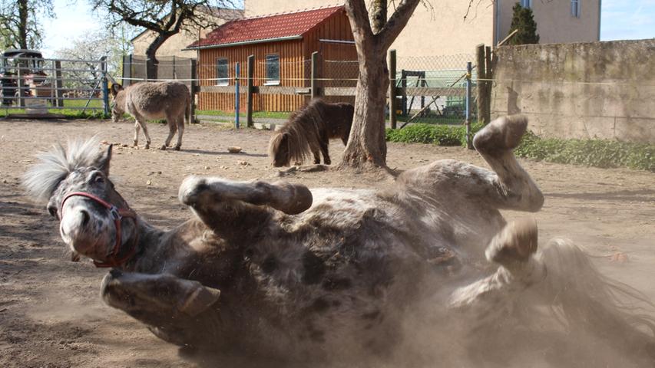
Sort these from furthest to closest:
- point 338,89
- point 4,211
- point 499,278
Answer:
point 338,89, point 4,211, point 499,278

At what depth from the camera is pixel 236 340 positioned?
10.3 feet

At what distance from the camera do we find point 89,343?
3.49 meters

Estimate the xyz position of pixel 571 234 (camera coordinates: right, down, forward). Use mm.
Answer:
(2401, 502, 6059)

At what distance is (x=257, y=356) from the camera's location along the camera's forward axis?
3.18m

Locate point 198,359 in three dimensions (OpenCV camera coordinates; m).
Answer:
(-0.68, 0.93, 3.24)

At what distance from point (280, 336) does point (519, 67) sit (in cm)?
1240

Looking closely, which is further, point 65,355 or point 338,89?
point 338,89

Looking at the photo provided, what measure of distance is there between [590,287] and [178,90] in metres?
12.6

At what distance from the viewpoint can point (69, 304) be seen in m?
4.15

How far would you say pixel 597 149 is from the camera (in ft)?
38.0

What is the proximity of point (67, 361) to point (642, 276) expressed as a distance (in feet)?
12.6

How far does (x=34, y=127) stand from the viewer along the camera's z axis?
18.8 m

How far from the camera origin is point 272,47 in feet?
94.0

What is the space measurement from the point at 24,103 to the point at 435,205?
25061 mm

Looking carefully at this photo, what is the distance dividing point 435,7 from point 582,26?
9524mm

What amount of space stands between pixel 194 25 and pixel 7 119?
17672mm

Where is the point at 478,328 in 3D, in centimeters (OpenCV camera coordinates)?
(70, 67, 287)

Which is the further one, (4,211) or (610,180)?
(610,180)

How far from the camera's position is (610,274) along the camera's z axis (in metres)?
4.48

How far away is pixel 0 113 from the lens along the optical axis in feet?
77.6

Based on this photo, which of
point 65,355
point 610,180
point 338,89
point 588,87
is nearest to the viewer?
point 65,355
